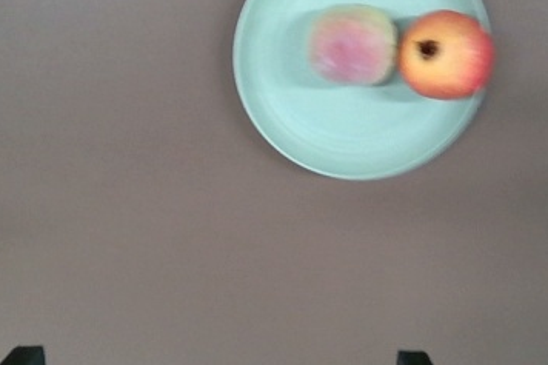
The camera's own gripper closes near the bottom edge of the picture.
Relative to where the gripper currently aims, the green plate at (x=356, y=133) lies 10.1 cm to the right and 2.6 cm up.
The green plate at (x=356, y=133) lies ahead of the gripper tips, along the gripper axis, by 40.8 cm.
